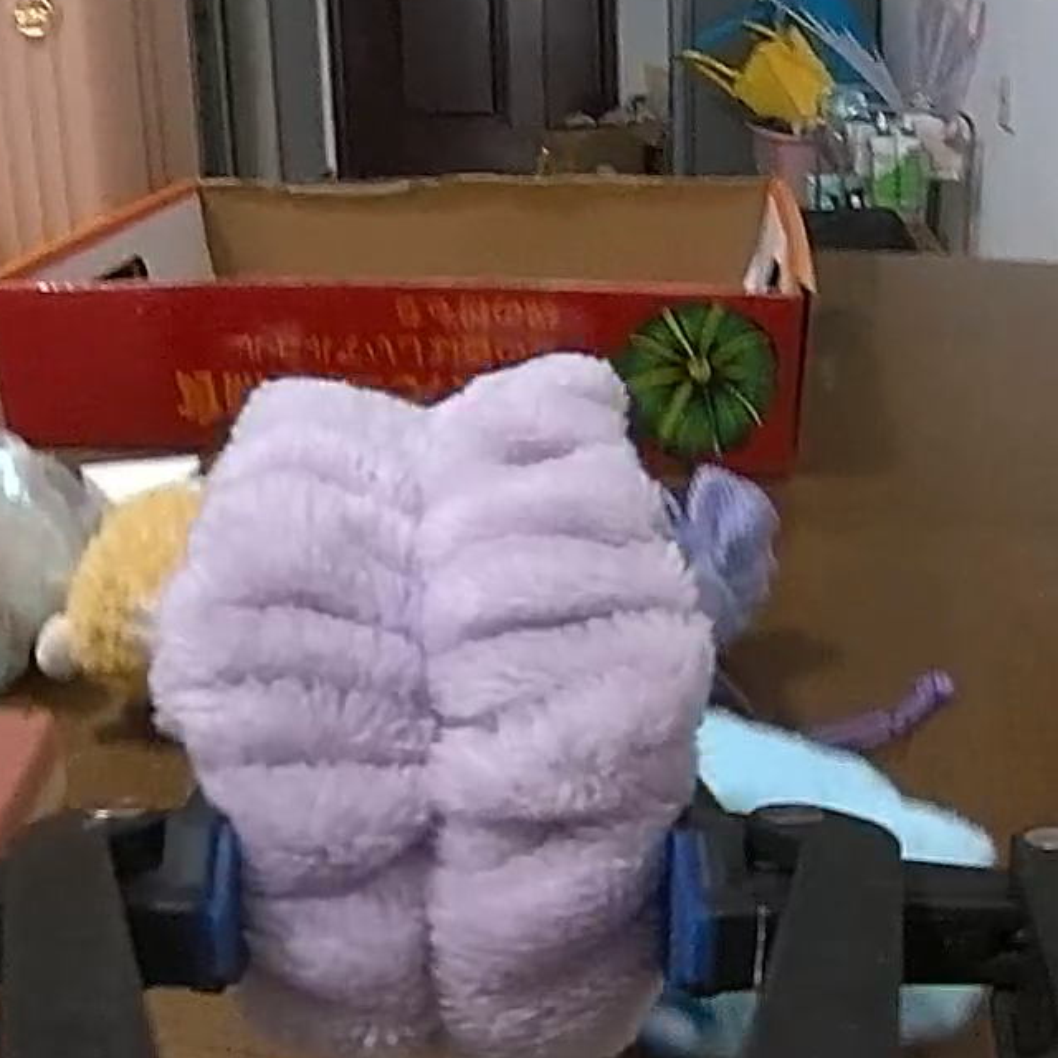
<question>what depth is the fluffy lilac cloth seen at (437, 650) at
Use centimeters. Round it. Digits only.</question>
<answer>11</answer>
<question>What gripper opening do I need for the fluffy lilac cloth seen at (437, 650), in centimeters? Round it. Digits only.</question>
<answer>5</answer>
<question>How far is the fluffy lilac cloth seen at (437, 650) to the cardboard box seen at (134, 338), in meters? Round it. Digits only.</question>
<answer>0.38</answer>
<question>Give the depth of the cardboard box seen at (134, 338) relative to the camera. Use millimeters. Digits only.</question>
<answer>467</answer>
